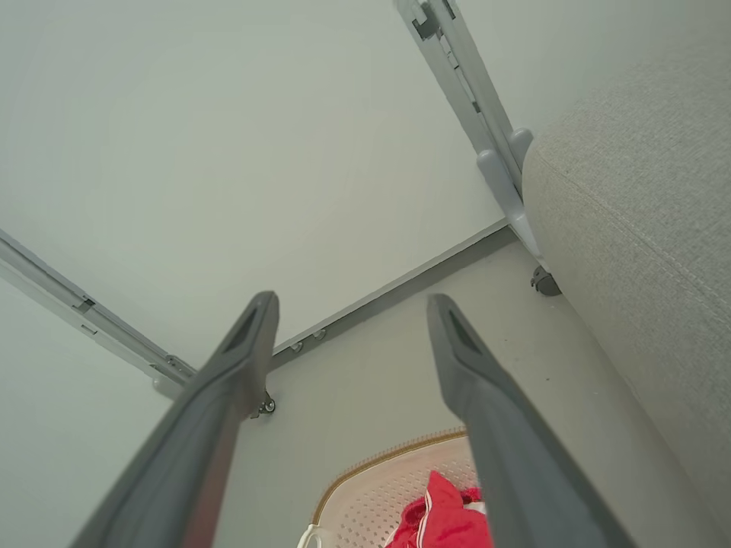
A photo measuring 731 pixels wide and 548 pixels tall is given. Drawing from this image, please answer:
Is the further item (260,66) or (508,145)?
(508,145)

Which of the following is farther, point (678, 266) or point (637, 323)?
point (637, 323)

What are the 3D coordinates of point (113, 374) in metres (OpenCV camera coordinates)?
(-0.593, 0.237, 0.831)

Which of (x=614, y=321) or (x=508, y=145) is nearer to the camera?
(x=614, y=321)

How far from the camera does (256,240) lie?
0.830m

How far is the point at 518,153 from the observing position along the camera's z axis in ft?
2.399

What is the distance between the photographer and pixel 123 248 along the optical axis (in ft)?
2.711

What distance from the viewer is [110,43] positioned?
1.966 feet

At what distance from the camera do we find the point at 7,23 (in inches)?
22.32

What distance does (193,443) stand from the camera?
0.064 meters

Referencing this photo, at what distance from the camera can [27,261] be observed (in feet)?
2.656

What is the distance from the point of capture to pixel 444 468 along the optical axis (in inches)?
19.45

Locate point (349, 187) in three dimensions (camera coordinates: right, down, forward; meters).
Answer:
(-0.035, -0.177, 0.769)

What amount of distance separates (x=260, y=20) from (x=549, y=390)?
29.66 inches

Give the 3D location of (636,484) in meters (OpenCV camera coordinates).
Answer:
(0.319, 0.248, 0.450)

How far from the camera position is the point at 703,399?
0.241m

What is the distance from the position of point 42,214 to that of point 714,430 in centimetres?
110.1

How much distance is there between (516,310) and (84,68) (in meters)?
0.907

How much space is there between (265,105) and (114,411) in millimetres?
739

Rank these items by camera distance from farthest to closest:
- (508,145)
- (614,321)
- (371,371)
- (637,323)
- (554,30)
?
1. (371,371)
2. (508,145)
3. (554,30)
4. (614,321)
5. (637,323)

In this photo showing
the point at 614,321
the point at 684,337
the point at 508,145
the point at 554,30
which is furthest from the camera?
the point at 508,145

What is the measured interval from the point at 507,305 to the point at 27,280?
1025 millimetres

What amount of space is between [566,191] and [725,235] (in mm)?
163
